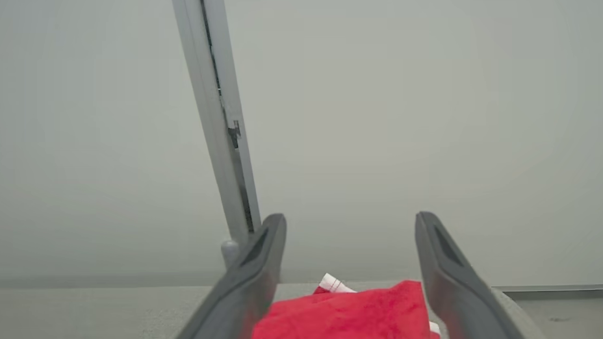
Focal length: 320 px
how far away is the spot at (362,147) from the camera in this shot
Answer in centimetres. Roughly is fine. The spot at (362,147) sits about 60 cm away.
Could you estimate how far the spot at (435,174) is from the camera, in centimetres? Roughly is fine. The camera is 61 cm from the spot at (435,174).
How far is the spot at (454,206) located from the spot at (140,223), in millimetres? About 659 mm apart.
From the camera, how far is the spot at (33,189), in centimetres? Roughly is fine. Estimated at 68 cm.
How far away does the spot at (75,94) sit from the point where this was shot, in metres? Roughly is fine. It's roughly 0.58 m from the lens.
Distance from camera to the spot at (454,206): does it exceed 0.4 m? Yes.
